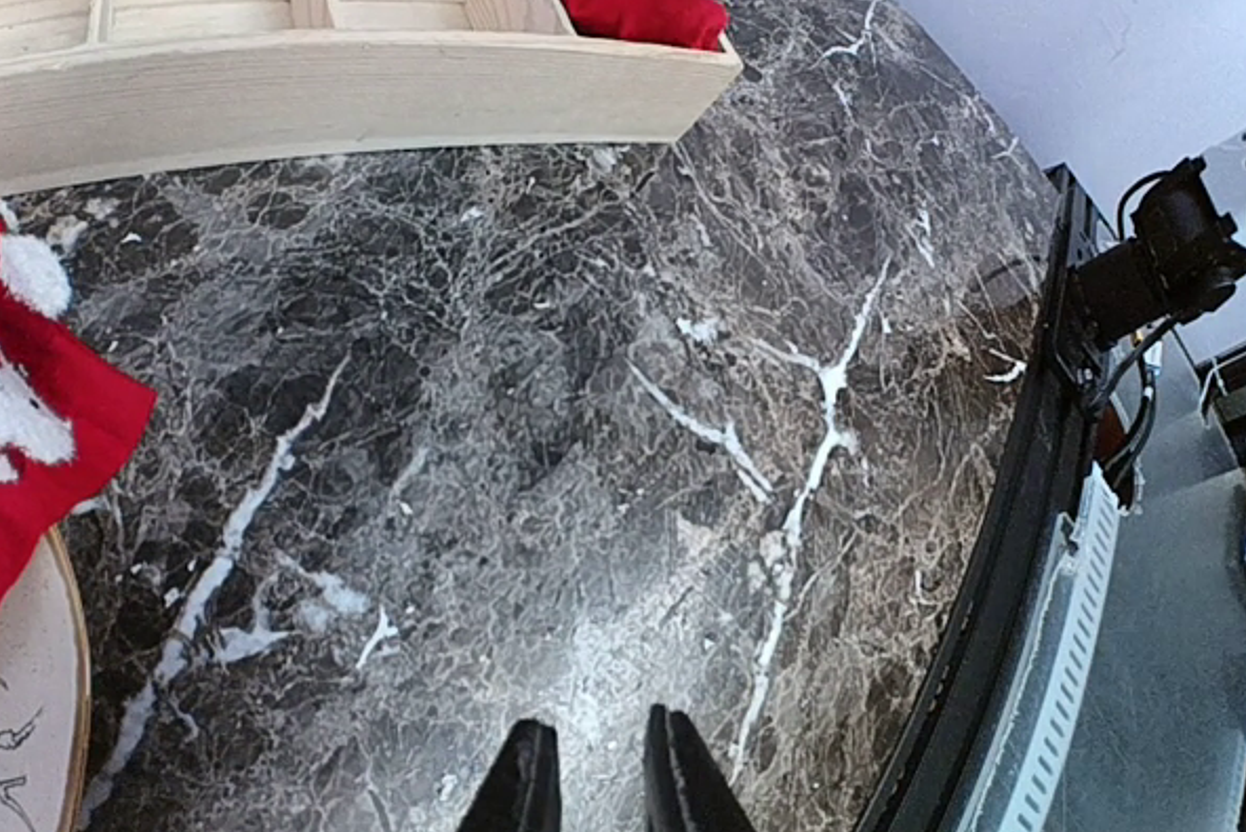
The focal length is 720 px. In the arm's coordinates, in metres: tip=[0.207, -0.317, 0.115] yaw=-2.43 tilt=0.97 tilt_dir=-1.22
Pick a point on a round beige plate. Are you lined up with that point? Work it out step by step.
Round beige plate: at (11, 727)
Going straight down, the gripper lands at: (419, 714)
Offset right in the image ≈ -0.105 m
Offset up in the image ≈ -0.016 m
Image right, in the arm's axes = (cos(yaw), sin(yaw)) = (cos(-2.43), sin(-2.43)) = (-0.757, -0.653)
Image up, in the arm's axes = (-sin(yaw), cos(yaw)) = (0.653, -0.757)
Move = offset right × image right + offset up × image up = -0.105 × (-0.757, -0.653) + (-0.016) × (0.653, -0.757) = (0.069, 0.081) m
Target = tip + move = (0.207, -0.317) + (0.069, 0.081) = (0.276, -0.236) m
Length of the move = √(0.069² + 0.081²) = 0.106 m
Lined up (within 0.02 m)? 0.106 ≥ 0.02, so no
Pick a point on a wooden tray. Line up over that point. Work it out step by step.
Wooden tray: at (148, 11)
Going straight down, the gripper lands at: (419, 714)
Offset right in the image ≈ -0.131 m
Offset up in the image ≈ 0.214 m
Image right, in the arm's axes = (cos(yaw), sin(yaw)) = (cos(-2.43), sin(-2.43)) = (-0.757, -0.653)
Image up, in the arm's axes = (-sin(yaw), cos(yaw)) = (0.653, -0.757)
Move = offset right × image right + offset up × image up = -0.131 × (-0.757, -0.653) + 0.214 × (0.653, -0.757) = (0.239, -0.076) m
Target = tip + move = (0.207, -0.317) + (0.239, -0.076) = (0.446, -0.393) m
Length of the move = √(0.239² + (-0.076)²) = 0.251 m
Lined up to begin with (within 0.02 m)? 0.251 ≥ 0.02, so no
